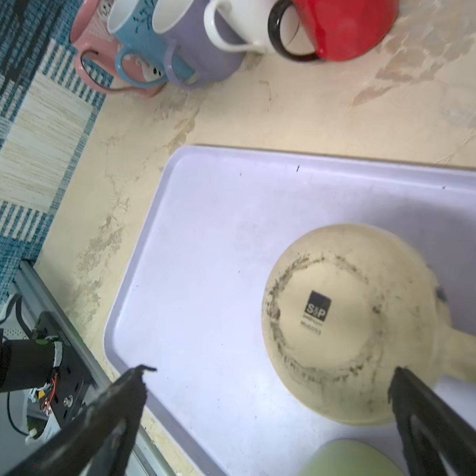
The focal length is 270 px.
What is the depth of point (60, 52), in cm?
55.5
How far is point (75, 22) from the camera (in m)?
0.392
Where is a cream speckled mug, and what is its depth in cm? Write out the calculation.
Location: (337, 321)
Edge pixels: (335, 421), (445, 293)
Apparent size = √((445 − 335)² + (421 − 293)²) = 169 px
True size ≈ 7.4 cm
Depth = focal length × true size ÷ apparent size = 270 × 7.4 ÷ 169 = 11.8 cm
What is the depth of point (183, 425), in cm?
25.5
